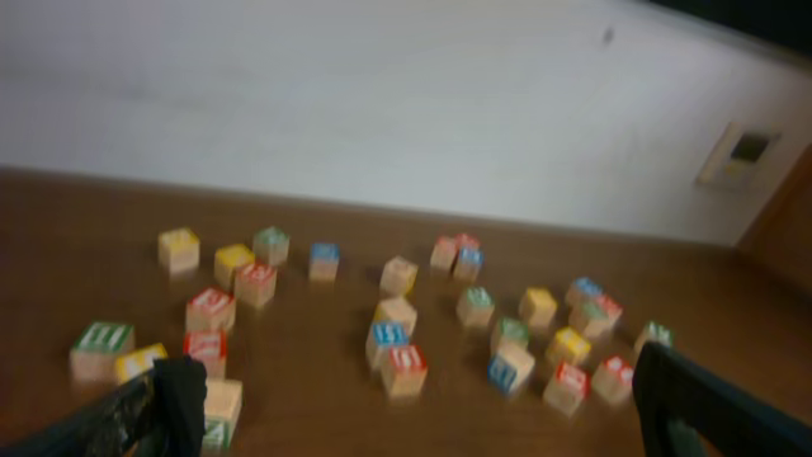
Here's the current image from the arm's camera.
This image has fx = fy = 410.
- which way to nudge the arm for the yellow cube seen at column 128, row 361, left or right
Answer in JSON.
- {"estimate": "left"}
- How far does the arm still need to advance before the fingertips are even with the yellow cube seen at column 128, row 361? Answer in meters. Answer in JSON.
- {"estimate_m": 0.152}
